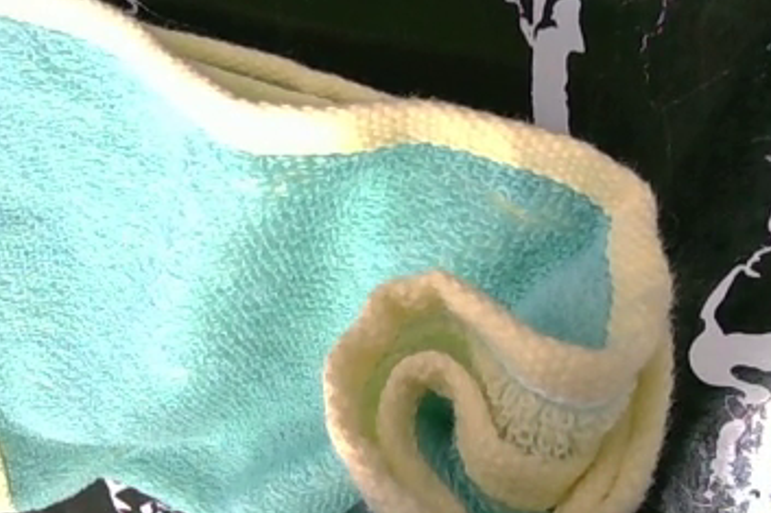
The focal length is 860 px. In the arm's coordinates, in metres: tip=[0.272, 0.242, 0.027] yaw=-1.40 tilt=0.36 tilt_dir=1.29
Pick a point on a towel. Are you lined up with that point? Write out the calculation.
Towel: at (252, 289)
Where the gripper would land: (539, 346)
Offset right in the picture: about -0.045 m
Offset up in the picture: about 0.020 m
Picture right, in the arm's axes = (cos(yaw), sin(yaw)) = (cos(-1.40), sin(-1.40)) = (0.170, -0.985)
Picture up, in the arm's axes = (-sin(yaw), cos(yaw)) = (0.985, 0.170)
Move = offset right * picture right + offset up * picture up = -0.045 * (0.170, -0.985) + 0.020 * (0.985, 0.170) = (0.012, 0.048) m
Target = tip + move = (0.272, 0.242) + (0.012, 0.048) = (0.284, 0.290) m
Distance to move = sqrt(0.012^2 + 0.048^2) = 0.049 m
Lined up (within 0.02 m)? 0.049 >= 0.02, so no
